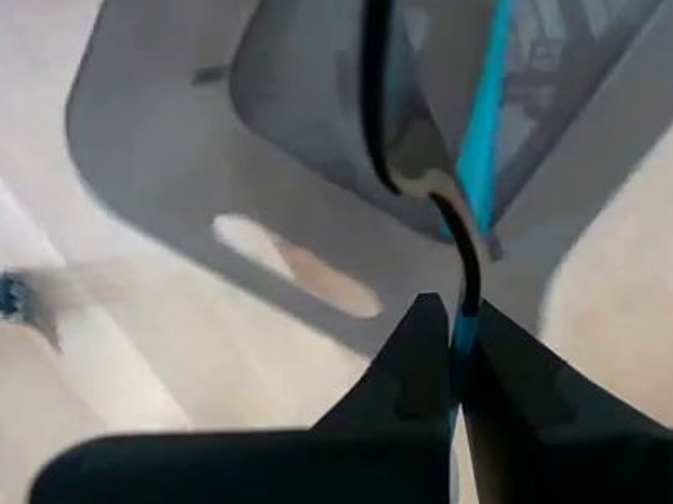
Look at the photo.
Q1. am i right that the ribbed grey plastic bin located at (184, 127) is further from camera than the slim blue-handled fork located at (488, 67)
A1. Yes

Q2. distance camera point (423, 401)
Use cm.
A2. Its depth is about 6.5 centimetres.

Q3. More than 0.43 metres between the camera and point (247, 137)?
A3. No

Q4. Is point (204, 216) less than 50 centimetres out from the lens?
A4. Yes

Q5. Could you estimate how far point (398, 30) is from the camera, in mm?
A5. It's about 191 millimetres away.

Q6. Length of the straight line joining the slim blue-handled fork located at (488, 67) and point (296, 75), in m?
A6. Roughly 0.072 metres.

